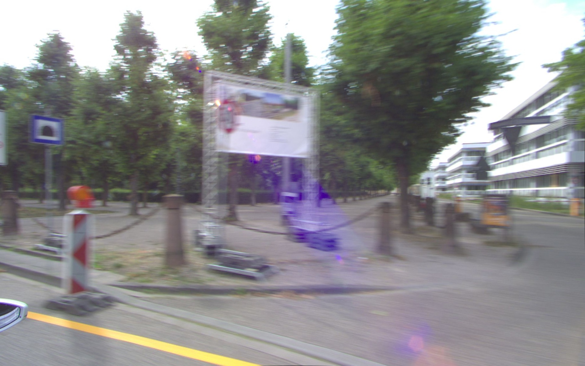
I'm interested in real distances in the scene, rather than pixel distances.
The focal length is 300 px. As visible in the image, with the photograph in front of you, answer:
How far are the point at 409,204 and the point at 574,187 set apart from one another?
23.9m

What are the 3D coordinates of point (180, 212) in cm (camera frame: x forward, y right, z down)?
(517, -194, 40)

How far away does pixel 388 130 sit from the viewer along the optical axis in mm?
8242

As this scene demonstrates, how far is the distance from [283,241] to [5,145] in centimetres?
1168

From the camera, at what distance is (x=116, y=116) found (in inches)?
551

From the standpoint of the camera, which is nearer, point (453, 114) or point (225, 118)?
point (225, 118)

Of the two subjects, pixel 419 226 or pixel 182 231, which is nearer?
pixel 182 231

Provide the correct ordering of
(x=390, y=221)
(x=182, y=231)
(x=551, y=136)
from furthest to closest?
(x=551, y=136) > (x=390, y=221) > (x=182, y=231)

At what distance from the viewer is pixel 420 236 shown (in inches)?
370

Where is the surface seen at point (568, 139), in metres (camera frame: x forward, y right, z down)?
(25.74, 23.68, -4.06)

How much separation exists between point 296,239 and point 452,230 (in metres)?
3.78

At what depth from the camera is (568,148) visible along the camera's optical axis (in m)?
25.8

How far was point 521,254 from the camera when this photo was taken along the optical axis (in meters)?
6.77

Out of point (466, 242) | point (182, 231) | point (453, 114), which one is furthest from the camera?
point (466, 242)

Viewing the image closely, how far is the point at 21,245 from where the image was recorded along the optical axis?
718cm

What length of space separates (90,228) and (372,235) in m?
7.96

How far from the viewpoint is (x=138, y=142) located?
15930 mm

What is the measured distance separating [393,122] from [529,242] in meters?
5.88

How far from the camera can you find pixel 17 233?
8389 mm

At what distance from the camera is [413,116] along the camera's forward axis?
8.29 m

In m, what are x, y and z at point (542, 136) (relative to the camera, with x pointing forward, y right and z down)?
(28.69, 23.92, -4.79)

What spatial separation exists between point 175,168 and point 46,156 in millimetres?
17127

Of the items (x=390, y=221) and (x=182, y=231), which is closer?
(x=182, y=231)
